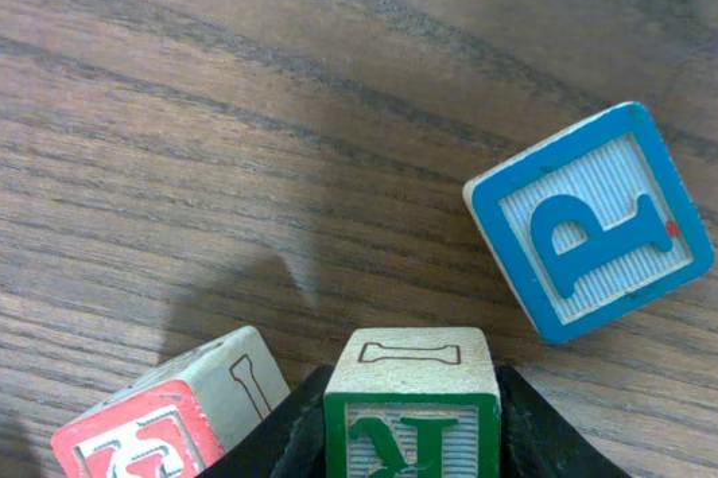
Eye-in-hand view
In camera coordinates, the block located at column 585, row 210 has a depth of 7 cm.
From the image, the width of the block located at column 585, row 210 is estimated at 3 cm.
